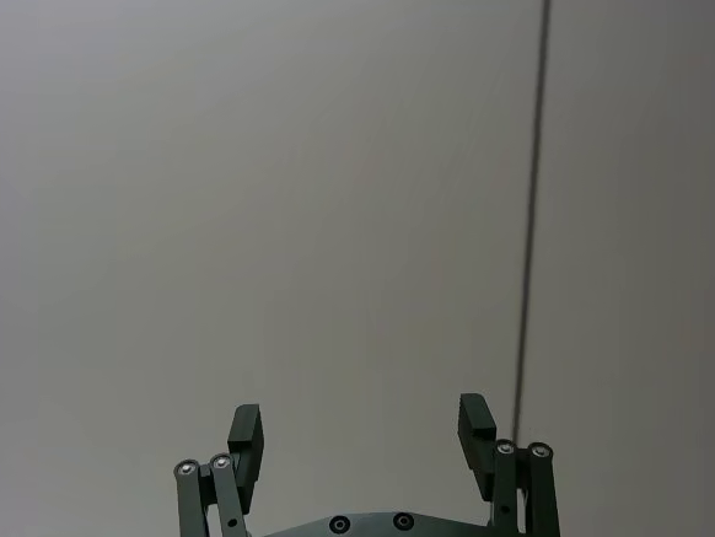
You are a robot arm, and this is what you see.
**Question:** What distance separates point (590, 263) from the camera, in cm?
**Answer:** Approximately 35.8 centimetres.

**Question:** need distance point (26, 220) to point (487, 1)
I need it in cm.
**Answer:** About 40.6 centimetres, straight-line.

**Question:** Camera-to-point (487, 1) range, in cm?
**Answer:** Its depth is about 34.6 centimetres.

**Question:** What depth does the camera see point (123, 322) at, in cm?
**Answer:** Roughly 40.6 centimetres from the viewpoint.

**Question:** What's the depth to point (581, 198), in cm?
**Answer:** I'd say 35.3 centimetres.

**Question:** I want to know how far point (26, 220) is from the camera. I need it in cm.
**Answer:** It's about 40.3 centimetres away.

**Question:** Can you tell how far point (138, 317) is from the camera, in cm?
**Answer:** 40.4 centimetres, roughly.

